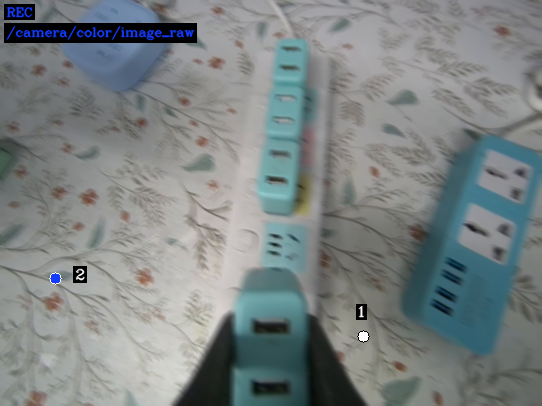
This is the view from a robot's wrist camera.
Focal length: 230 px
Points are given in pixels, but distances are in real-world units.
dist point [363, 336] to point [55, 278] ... 28.6 centimetres
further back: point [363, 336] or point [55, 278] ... Point [55, 278]
